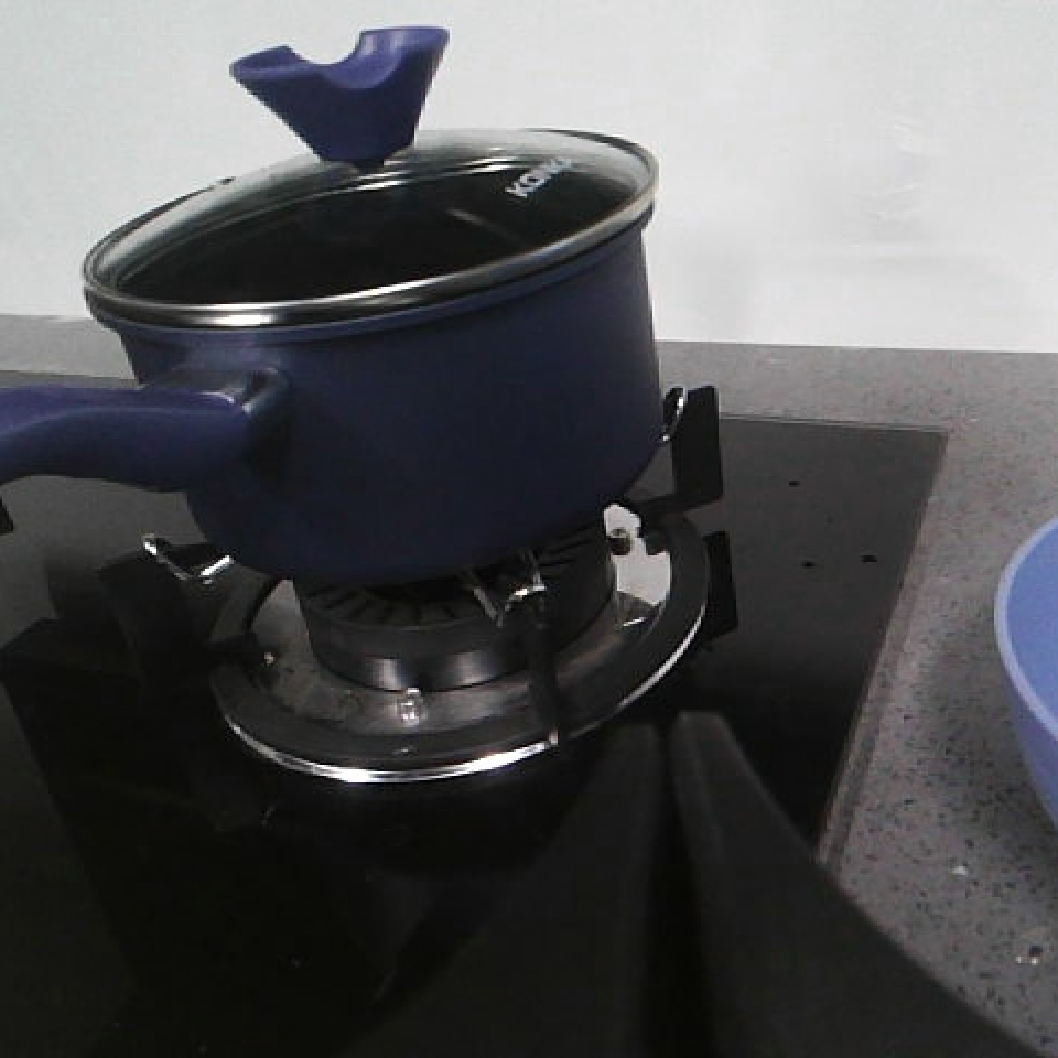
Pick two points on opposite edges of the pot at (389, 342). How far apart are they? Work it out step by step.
Real size ≈ 14.9 cm
Opposite edges: (91, 306), (649, 306)
Size in pixels = 649 - 91 = 558 px
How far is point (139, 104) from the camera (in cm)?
66.6
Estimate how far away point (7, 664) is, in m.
0.410
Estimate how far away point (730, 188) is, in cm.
57.8
